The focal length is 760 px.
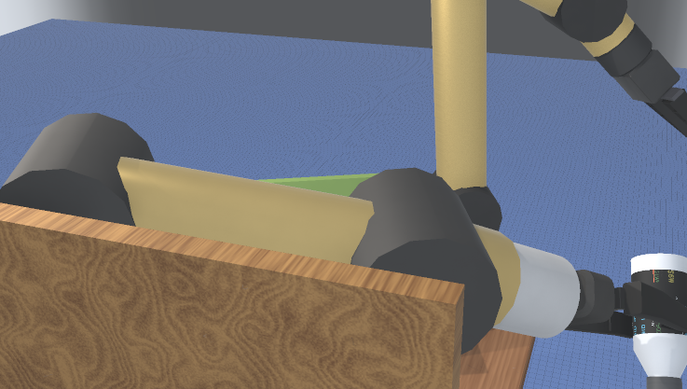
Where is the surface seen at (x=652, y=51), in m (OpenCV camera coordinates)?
(0.410, -0.190, 1.002)

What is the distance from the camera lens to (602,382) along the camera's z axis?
7.488 ft

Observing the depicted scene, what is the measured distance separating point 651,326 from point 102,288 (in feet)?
1.553

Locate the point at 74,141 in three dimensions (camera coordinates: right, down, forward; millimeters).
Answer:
(-197, -39, 560)

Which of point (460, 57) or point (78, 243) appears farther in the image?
point (460, 57)

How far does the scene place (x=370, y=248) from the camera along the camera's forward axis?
1.630 ft

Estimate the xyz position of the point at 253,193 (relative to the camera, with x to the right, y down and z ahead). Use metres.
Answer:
(-0.064, -0.001, 0.540)

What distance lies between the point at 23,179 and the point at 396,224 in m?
0.253

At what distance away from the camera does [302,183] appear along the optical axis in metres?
1.170

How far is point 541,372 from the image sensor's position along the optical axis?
7.644ft

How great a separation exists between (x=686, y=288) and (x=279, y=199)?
15.56 inches

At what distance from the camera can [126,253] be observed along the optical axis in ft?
1.500

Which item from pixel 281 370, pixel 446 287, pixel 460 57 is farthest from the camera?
pixel 460 57

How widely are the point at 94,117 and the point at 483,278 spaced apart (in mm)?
330

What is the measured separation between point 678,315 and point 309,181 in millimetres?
644

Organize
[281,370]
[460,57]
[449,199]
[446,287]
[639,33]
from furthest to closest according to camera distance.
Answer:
[639,33] > [460,57] > [449,199] > [281,370] > [446,287]

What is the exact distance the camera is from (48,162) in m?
0.525

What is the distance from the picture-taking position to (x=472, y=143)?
3.245 feet

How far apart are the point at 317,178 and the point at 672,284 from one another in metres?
0.609

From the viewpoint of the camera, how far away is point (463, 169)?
3.293 ft

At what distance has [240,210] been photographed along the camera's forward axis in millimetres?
531

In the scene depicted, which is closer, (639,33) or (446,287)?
(446,287)
